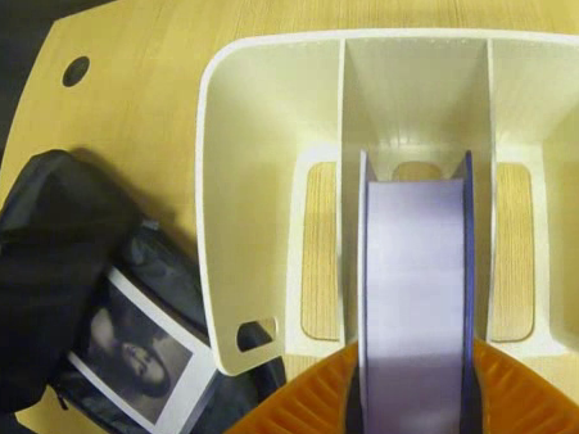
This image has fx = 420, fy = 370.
front-most of the surface at (x=268, y=197), the surface at (x=569, y=272) - the surface at (x=569, y=272)
the surface at (x=426, y=256) / the surface at (x=268, y=197) distance - 23.6 cm
the surface at (x=224, y=30) distance to camera - 46.5 cm
